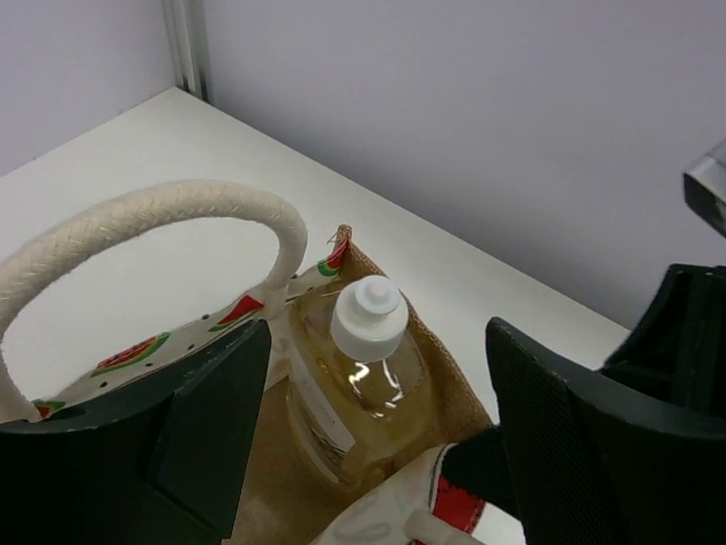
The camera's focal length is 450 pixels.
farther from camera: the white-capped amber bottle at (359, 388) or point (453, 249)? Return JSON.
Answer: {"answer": "point (453, 249)"}
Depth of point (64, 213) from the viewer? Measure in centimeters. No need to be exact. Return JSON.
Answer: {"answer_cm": 42}
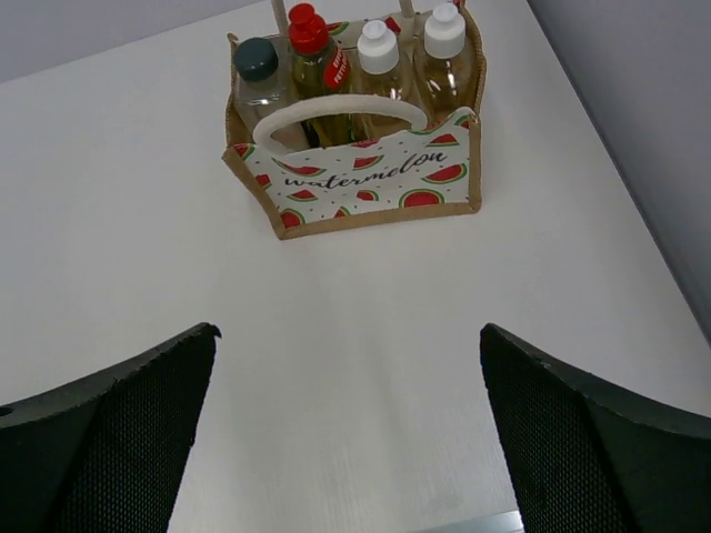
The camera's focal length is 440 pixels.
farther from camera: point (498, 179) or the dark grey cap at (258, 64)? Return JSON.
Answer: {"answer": "point (498, 179)"}
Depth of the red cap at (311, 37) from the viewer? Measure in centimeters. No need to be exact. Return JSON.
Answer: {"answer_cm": 32}
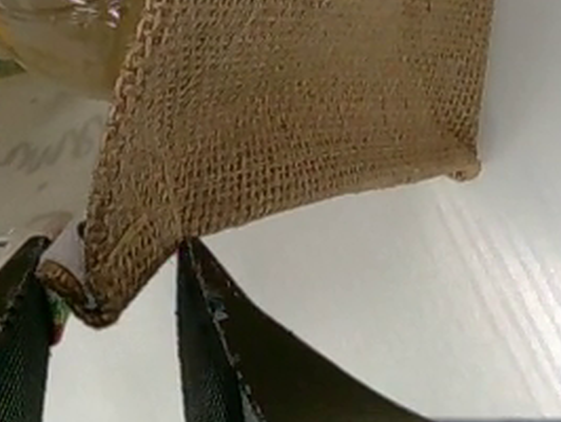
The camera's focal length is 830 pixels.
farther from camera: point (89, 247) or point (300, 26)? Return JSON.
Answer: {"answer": "point (300, 26)"}
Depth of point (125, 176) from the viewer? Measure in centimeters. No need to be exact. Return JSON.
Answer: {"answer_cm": 12}
